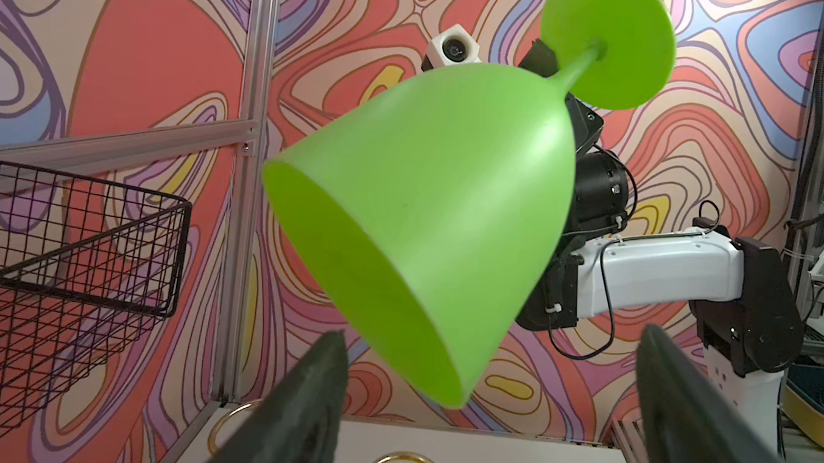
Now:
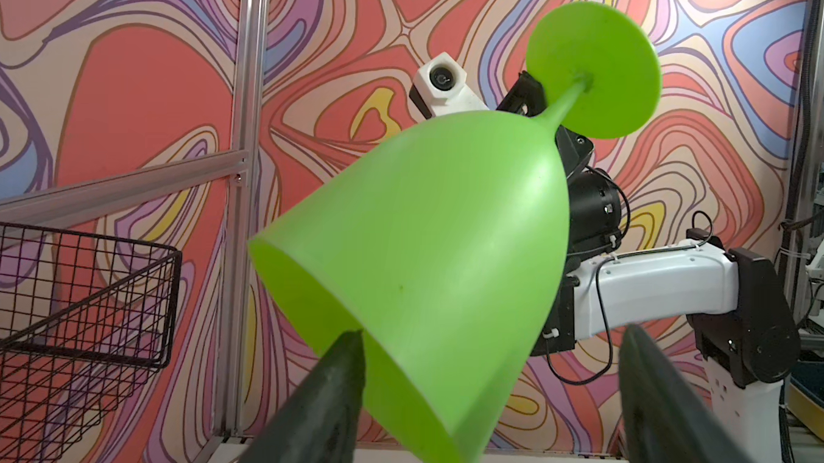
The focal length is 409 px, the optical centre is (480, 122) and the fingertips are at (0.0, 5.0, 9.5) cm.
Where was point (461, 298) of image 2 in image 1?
[465, 229]
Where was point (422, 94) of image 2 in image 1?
[434, 63]
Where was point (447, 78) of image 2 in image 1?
[460, 50]
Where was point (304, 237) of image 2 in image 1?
[318, 157]
